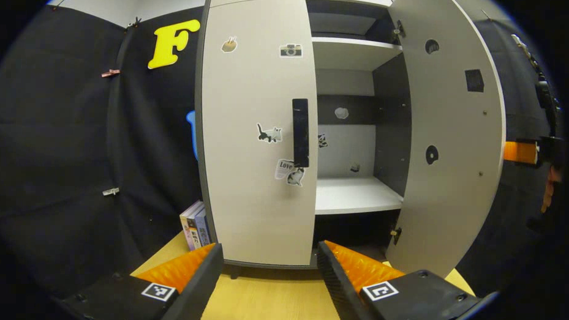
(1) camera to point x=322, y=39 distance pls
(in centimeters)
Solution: 38.3 cm.
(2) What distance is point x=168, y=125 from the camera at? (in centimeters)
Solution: 80.4 cm.
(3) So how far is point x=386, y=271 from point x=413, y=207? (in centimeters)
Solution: 39.9 cm.
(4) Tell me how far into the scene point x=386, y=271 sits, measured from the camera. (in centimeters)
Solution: 8.8 cm.
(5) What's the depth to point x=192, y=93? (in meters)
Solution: 0.780 m.
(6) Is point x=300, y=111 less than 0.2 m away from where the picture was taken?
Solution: Nope.
